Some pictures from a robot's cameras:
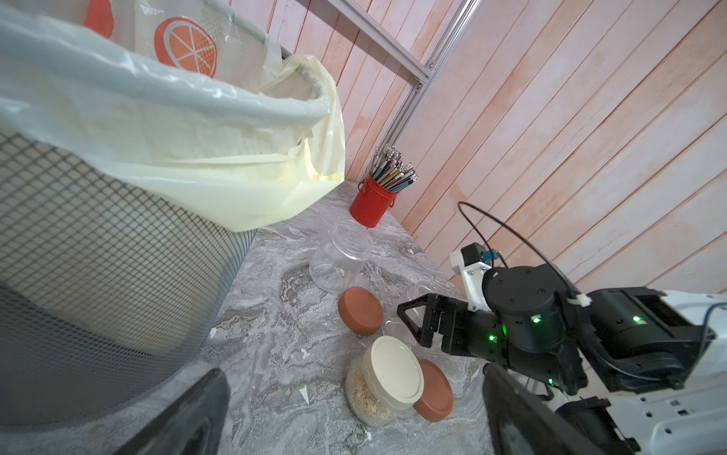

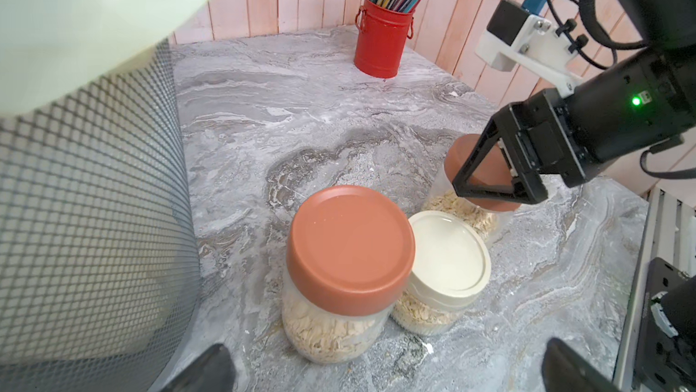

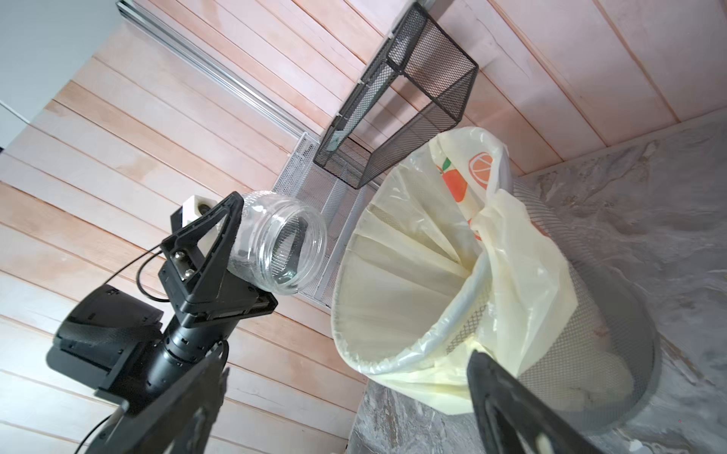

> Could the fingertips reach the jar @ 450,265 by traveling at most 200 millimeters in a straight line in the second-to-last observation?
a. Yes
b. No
a
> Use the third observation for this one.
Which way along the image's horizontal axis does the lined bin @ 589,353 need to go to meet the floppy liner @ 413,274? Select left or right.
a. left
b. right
a
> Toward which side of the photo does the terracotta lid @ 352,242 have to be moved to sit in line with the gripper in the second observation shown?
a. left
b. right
b
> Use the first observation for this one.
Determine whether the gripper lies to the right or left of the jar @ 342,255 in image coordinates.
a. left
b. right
b
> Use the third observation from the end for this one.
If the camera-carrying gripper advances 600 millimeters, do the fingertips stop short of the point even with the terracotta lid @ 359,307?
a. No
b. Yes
a
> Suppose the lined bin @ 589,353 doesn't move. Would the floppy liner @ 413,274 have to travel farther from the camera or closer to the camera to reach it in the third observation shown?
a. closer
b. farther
a
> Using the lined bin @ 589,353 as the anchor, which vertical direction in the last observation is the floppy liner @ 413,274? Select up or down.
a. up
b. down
a
